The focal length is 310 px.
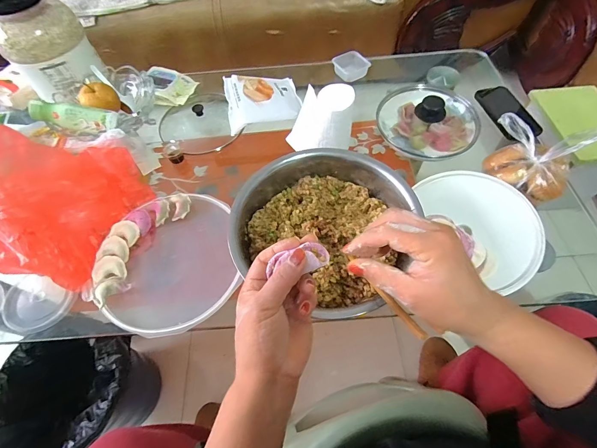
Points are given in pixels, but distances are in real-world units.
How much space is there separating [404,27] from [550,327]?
1.207 meters

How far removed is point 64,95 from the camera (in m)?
0.704

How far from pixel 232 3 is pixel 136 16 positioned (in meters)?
0.343

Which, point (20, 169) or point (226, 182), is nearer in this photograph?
point (20, 169)

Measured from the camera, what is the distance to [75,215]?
538 millimetres

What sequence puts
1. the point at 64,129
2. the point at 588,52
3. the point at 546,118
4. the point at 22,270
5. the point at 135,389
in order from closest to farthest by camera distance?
the point at 22,270 → the point at 64,129 → the point at 135,389 → the point at 546,118 → the point at 588,52

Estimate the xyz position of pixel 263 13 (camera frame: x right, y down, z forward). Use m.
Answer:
(-0.126, -0.751, 1.100)

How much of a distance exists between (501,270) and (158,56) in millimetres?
1316

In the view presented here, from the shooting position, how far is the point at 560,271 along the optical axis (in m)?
0.935

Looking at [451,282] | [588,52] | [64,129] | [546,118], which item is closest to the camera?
[451,282]

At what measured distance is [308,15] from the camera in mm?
1104

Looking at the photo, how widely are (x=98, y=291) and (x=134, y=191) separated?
0.660 ft

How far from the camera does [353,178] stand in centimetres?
55.6

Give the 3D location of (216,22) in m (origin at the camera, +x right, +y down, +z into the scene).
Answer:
(-0.292, -0.716, 1.098)

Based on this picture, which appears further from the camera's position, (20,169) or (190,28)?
(190,28)

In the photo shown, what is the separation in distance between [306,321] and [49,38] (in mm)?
783

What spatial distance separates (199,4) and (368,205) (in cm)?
102.5

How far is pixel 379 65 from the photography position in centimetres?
117.0

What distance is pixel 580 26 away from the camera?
101.1 centimetres

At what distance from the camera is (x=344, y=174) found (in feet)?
1.837

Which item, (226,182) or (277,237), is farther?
(226,182)

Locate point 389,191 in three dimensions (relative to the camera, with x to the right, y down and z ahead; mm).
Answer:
(153, -55, 520)

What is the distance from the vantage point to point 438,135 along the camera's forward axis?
634 mm
